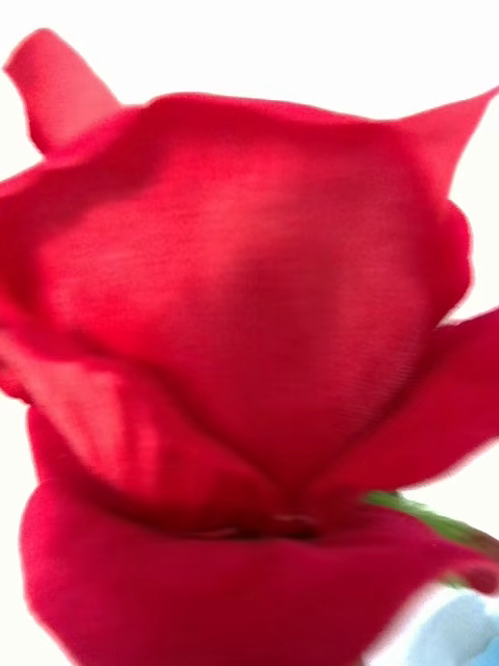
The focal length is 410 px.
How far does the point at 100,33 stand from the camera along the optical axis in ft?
0.303

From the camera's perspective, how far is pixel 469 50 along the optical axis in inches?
3.79

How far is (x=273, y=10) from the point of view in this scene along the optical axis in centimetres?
9.4

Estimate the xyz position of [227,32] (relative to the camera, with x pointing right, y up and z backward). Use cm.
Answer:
(-0.5, 7.0, -9.3)

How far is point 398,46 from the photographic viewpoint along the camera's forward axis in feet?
0.315

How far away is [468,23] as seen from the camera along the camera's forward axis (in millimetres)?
96

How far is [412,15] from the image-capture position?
0.095 metres

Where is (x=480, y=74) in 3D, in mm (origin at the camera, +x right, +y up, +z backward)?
(56, 62, -97)

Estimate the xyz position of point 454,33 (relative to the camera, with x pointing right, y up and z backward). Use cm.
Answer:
(5.0, 7.2, -9.6)

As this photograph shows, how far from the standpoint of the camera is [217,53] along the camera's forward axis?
0.308 feet

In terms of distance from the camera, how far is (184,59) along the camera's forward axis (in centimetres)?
9.3

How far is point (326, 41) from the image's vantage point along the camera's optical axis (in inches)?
3.75
